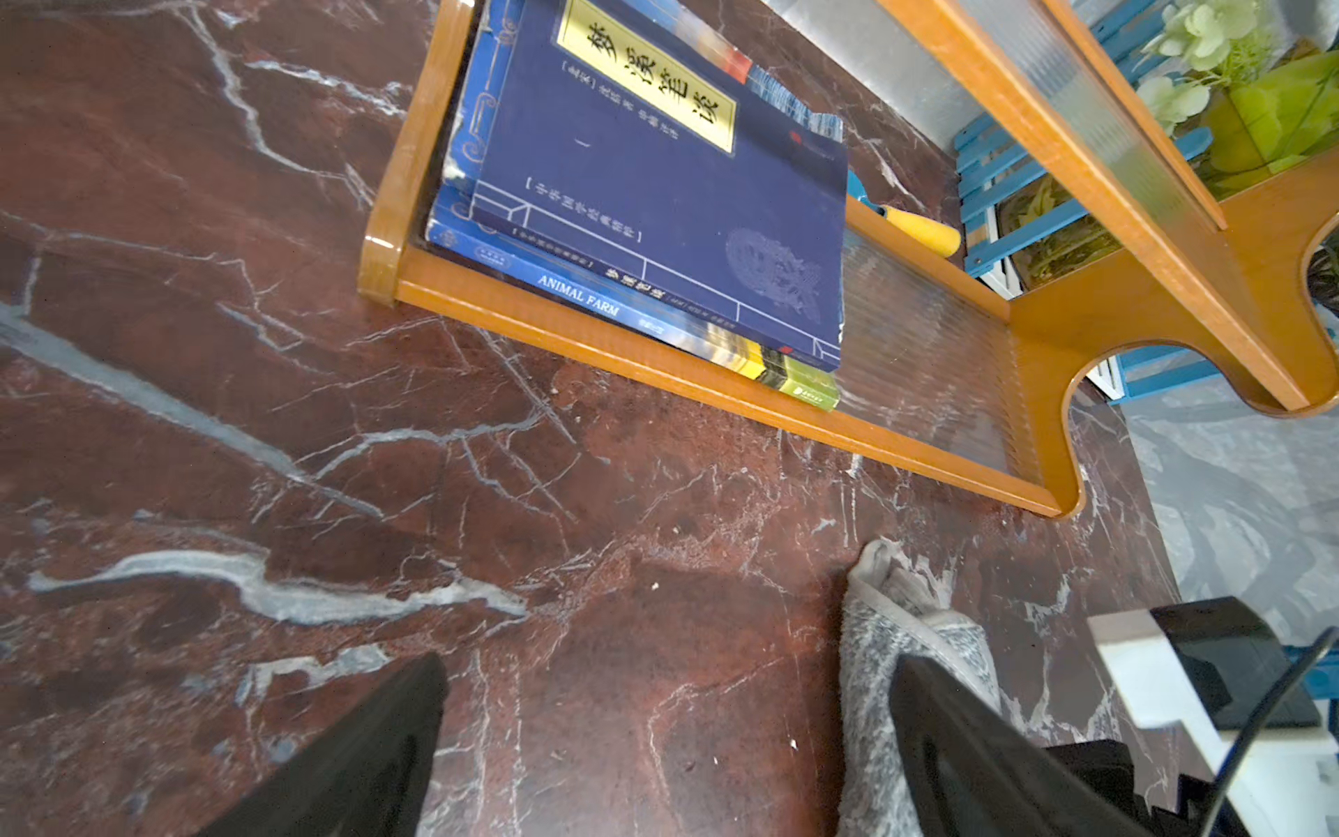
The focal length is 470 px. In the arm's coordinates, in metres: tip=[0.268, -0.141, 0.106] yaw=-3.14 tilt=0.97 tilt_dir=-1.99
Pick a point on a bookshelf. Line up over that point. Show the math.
Bookshelf: pixel (959, 373)
Going straight down, the gripper lands at: (531, 653)
Error right in the picture ≈ 0.338 m
Error up in the picture ≈ 0.189 m
Picture right, in the arm's axes = (cos(yaw), sin(yaw)) = (cos(-3.14), sin(-3.14)) = (-1.000, -0.002)
Picture up, in the arm's axes = (-sin(yaw), cos(yaw)) = (0.002, -1.000)
Move = error right × picture right + error up × picture up = 0.338 × (-1.000, -0.002) + 0.189 × (0.002, -1.000) = (-0.338, -0.190) m
Target = tip + move = (0.268, -0.141) + (-0.338, -0.190) = (-0.070, -0.331) m
Distance to move = √((-0.338)² + (-0.190)²) = 0.388 m
Lined up to begin with (within 0.02 m)? 0.388 ≥ 0.02, so no
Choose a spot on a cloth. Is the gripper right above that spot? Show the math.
Cloth: pixel (895, 620)
Going straight down, the gripper lands at: (531, 653)
Error right in the picture ≈ 0.170 m
Error up in the picture ≈ 0.010 m
Picture right, in the arm's axes = (cos(yaw), sin(yaw)) = (cos(-3.14), sin(-3.14)) = (-1.000, -0.002)
Picture up, in the arm's axes = (-sin(yaw), cos(yaw)) = (0.002, -1.000)
Move = error right × picture right + error up × picture up = 0.170 × (-1.000, -0.002) + 0.010 × (0.002, -1.000) = (-0.170, -0.010) m
Target = tip + move = (0.268, -0.141) + (-0.170, -0.010) = (0.098, -0.151) m
Distance to move = √((-0.170)² + (-0.010)²) = 0.170 m
Lined up (within 0.02 m)? 0.170 ≥ 0.02, so no
